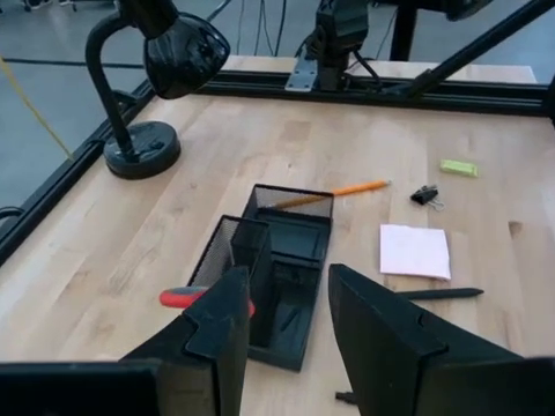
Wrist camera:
Point column 442, row 214: less than 320 mm from camera? Return a boolean. False
What's the range from the camera to point column 41, row 307 in mm? 425 mm.
Length of the straight line joining point column 442, row 214 and point column 357, row 287 in mm? 456 mm.
